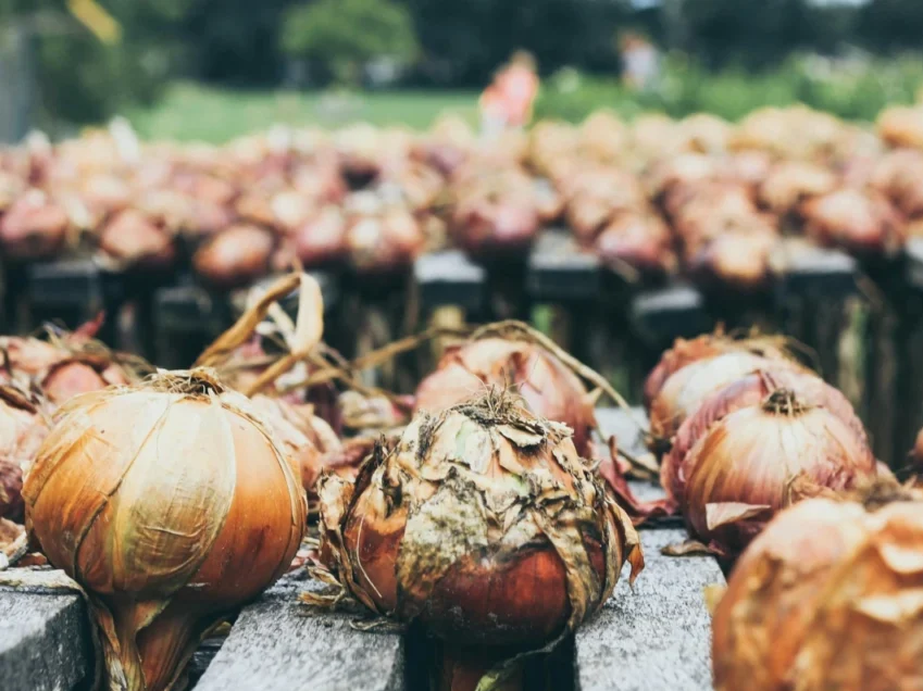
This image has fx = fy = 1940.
Depth to the point at x=59, y=364, please. Give it in cm. Roughly is fine.
Answer: 73
ok so the brown onion located at x=901, y=646 and the yellow onion located at x=160, y=537, which one is further away from the camera in this shot
Answer: yellow onion
Could you estimate how far the red onion located at x=766, y=467 is from the camera? Give it in cm. Roughly is fine.
Answer: 63
Which has more distance from the camera: the point at x=408, y=615 or the point at x=914, y=524?
Answer: point at x=408, y=615
What depth does the camera see the point at x=240, y=530 at? Give it in cm. Roughly is fine.
Answer: 59
